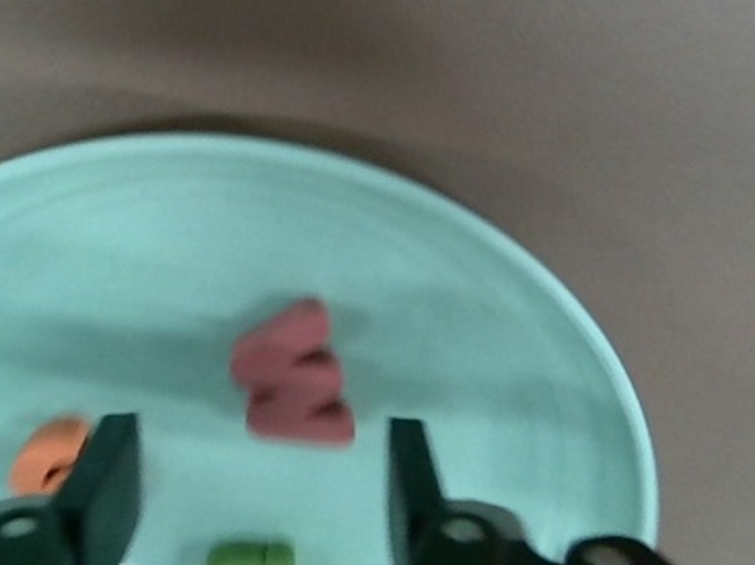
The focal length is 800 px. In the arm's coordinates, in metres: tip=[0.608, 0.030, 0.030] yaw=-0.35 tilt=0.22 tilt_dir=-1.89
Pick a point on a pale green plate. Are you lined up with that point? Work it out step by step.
Pale green plate: pixel (89, 276)
Where the gripper would land: (271, 402)
Offset right in the picture ≈ -0.040 m
Offset up in the picture ≈ 0.030 m
Picture right, in the arm's axes = (cos(yaw), sin(yaw)) = (cos(-0.35), sin(-0.35)) = (0.939, -0.343)
Picture up, in the arm's axes = (-sin(yaw), cos(yaw)) = (0.343, 0.939)
Move = offset right * picture right + offset up * picture up = -0.040 * (0.939, -0.343) + 0.030 * (0.343, 0.939) = (-0.027, 0.042) m
Target = tip + move = (0.608, 0.030) + (-0.027, 0.042) = (0.581, 0.072) m
Distance to move = sqrt((-0.027)^2 + 0.042^2) = 0.050 m
Lined up (within 0.02 m)? 0.050 >= 0.02, so no
